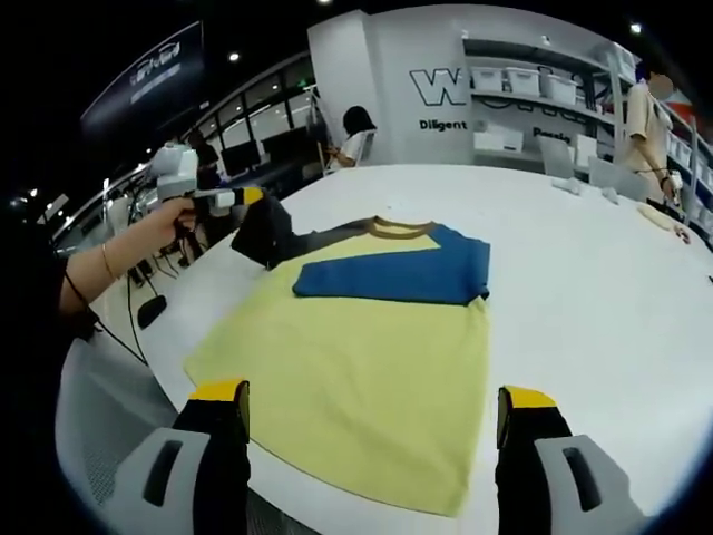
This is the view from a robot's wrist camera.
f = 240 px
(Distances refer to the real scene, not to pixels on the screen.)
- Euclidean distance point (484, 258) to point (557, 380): 21 centimeters
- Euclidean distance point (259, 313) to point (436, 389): 26 centimeters
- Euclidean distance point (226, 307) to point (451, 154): 267 centimeters
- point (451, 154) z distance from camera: 226 centimeters
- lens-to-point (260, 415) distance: 19 centimeters
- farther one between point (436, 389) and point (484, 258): point (484, 258)
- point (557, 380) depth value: 16 centimeters
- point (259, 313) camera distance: 32 centimeters
